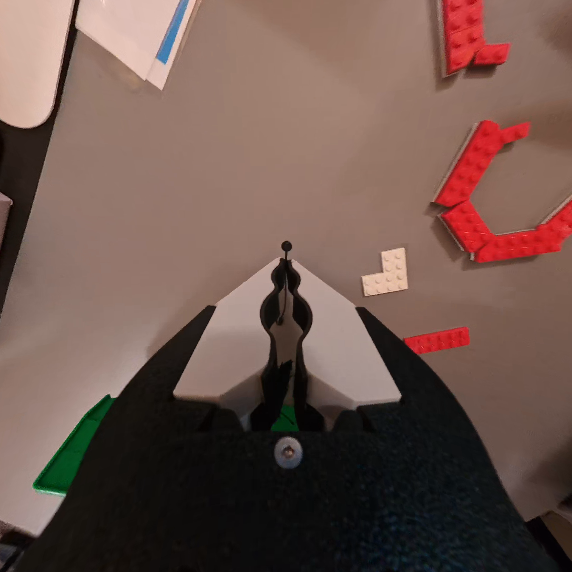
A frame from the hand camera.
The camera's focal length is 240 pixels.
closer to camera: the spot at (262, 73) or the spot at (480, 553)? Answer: The spot at (480, 553)
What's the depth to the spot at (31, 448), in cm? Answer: ~28.7cm
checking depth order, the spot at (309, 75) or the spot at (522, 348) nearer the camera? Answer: The spot at (309, 75)
